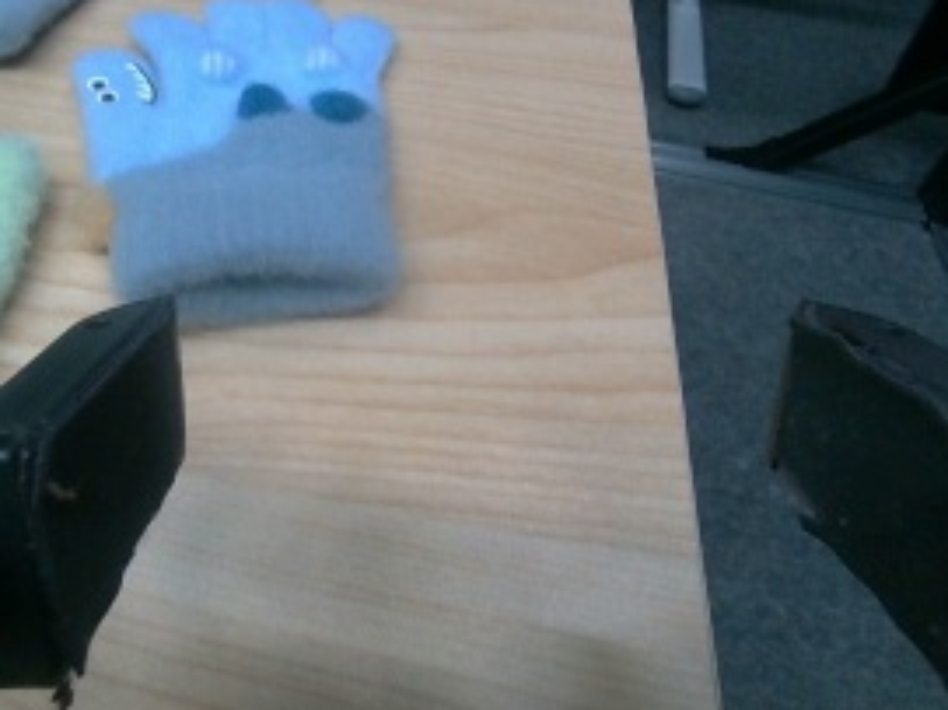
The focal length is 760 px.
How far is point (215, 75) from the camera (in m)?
0.20
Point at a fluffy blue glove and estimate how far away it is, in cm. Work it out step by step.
Position in the image: (236, 124)
Endpoints: (90, 163), (387, 158)
Span in the image = √((387 − 90)² + (163 − 158)²) = 297 px
Real span ≈ 6.9 cm
Distance from the camera = focal length × real span / span in the image = 760 × 6.9 / 297 = 17.7 cm
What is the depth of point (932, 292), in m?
1.17
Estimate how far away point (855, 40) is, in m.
1.65
